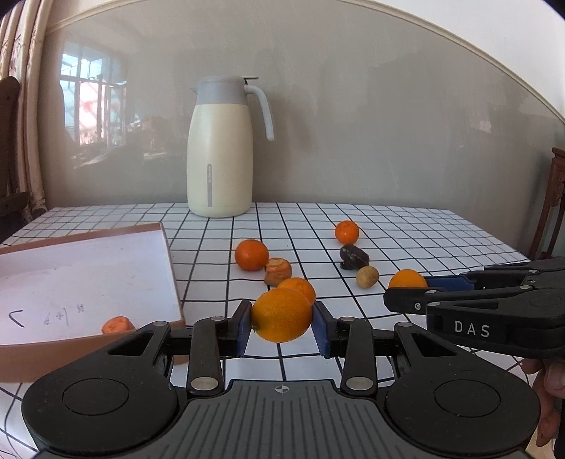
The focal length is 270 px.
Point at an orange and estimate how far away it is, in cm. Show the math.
Pixel: (281, 315)
Opposite edges: (281, 287), (281, 342)
Size in the image = 342 − 287 = 55 px
Real size ≈ 3.0 cm
Depth = focal length × real size ÷ size in the image = 270 × 3.0 ÷ 55 = 14.7 cm
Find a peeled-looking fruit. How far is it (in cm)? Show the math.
Pixel: (278, 271)
Opposite edges: (265, 271), (291, 273)
Size in the image = √((291 − 265)² + (273 − 271)²) = 26 px
Real size ≈ 3.0 cm
Depth = focal length × real size ÷ size in the image = 270 × 3.0 ÷ 26 = 31.2 cm
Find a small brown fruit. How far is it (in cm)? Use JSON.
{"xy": [367, 276], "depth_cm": 29.8}
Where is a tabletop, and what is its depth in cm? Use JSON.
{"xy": [441, 233], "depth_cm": 49.9}
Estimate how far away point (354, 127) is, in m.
0.59
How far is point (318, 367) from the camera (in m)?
0.20
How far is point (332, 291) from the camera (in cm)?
30.0
